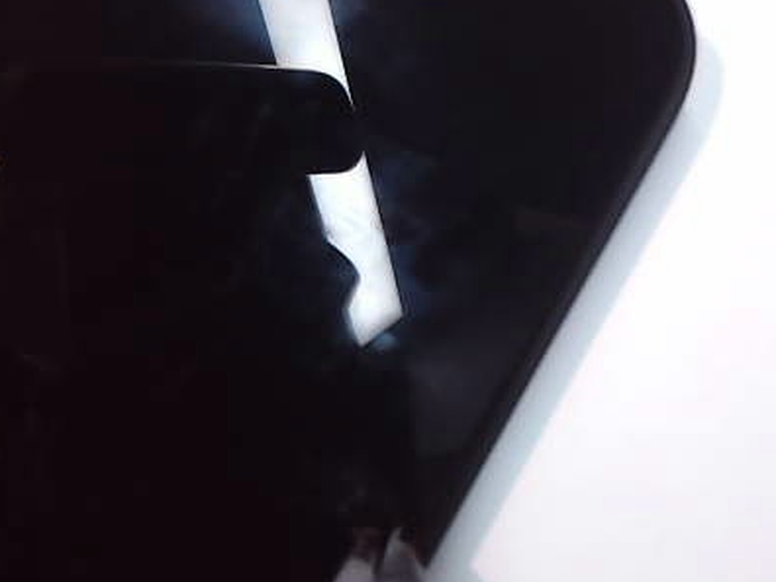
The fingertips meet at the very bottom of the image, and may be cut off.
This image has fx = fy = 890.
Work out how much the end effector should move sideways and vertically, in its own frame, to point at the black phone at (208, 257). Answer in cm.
left: 2.2 cm, up: 2.0 cm
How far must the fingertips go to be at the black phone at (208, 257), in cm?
4.0 cm
